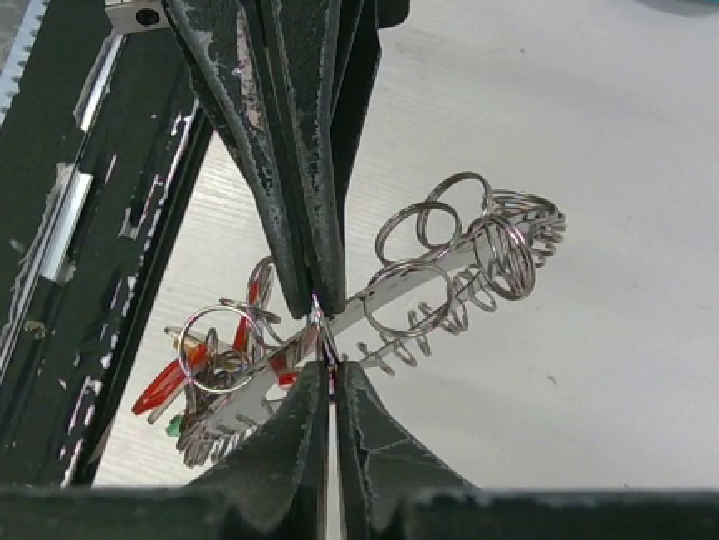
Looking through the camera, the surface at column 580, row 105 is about 43 cm away.
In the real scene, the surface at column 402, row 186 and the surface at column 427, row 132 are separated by 4 cm, point to point.
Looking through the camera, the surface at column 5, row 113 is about 41 cm away.
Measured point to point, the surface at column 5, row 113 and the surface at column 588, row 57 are 38 cm apart.
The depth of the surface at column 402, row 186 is 41 cm.
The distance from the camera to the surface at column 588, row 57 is 43 cm.
